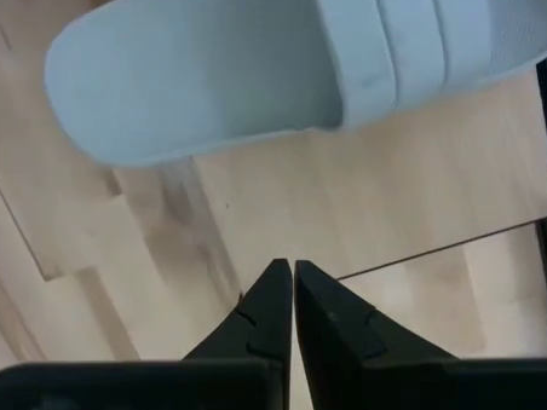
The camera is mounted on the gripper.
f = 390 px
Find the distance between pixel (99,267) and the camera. Roughly 29.2 centimetres.
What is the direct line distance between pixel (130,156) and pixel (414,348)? Roughly 17.5 centimetres.
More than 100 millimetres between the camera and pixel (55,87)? Yes.
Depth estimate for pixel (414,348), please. Roughly 6.2 centimetres.
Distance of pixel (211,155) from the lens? Roughly 22.9 centimetres.
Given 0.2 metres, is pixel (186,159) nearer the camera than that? No.
